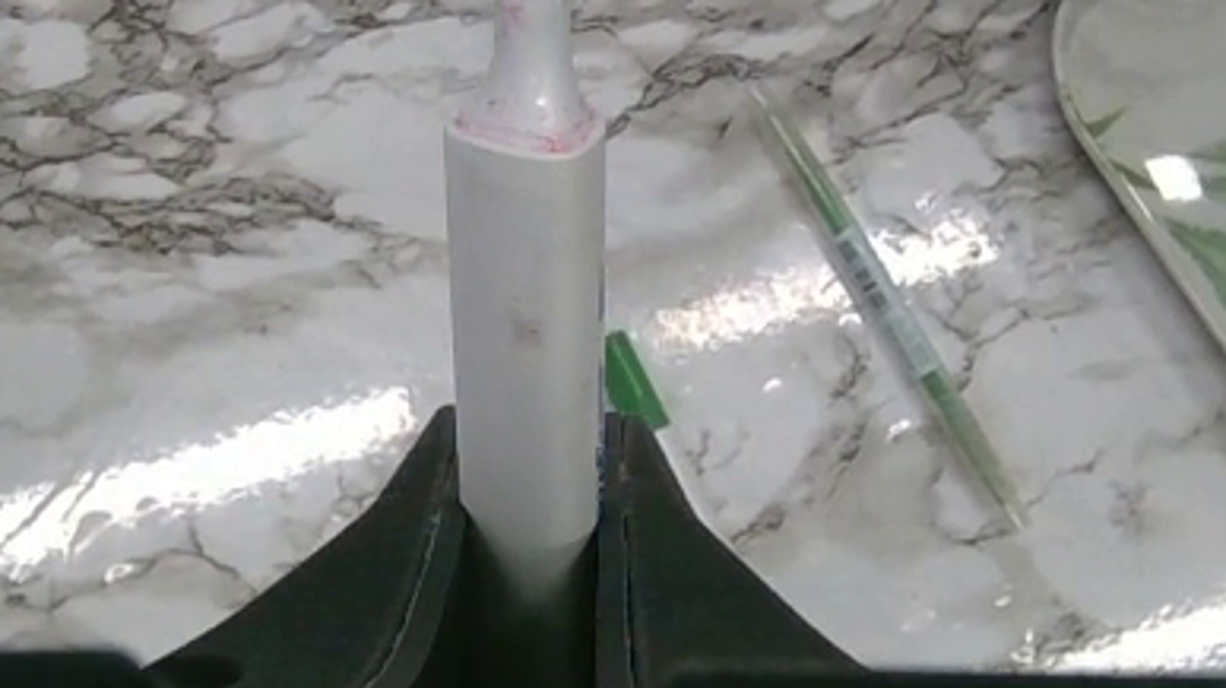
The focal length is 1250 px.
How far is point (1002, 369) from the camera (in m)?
0.375
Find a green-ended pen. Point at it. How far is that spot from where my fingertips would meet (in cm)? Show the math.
Where the fingertips would meet: at (550, 444), depth ≈ 14.9 cm
Green-ended pen: at (882, 302), depth ≈ 37.1 cm
Forward = object depth - fingertip depth = 37.1 - 14.9 = 22.2 cm
Right of the fingertips ≈ 8.9 cm
Down from the fingertips ≈ -1.4 cm
Distance = √(forward² + right² + down²) = √(22.2² + 8.9² + (-1.4)²) = 24.0 cm
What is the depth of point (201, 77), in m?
0.361
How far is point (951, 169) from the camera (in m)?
0.386
